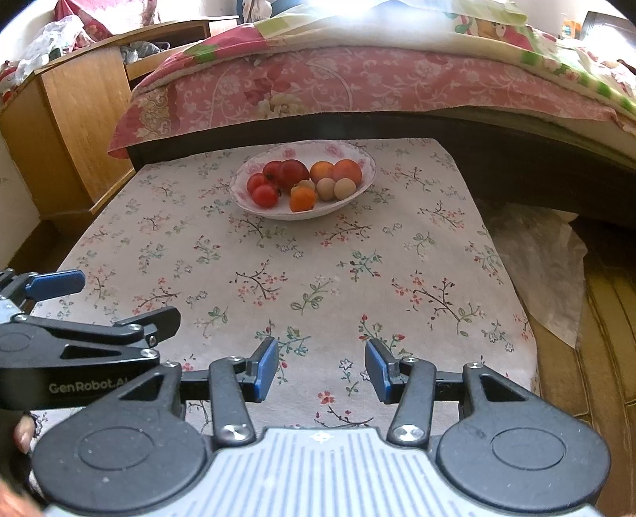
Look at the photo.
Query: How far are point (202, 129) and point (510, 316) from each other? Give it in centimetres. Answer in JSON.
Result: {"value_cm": 54}
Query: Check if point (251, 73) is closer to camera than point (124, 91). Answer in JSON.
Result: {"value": true}
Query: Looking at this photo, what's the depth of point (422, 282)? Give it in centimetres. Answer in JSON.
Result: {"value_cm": 26}
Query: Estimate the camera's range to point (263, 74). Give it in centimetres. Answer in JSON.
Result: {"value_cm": 40}
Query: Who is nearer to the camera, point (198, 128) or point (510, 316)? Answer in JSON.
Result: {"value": "point (510, 316)"}
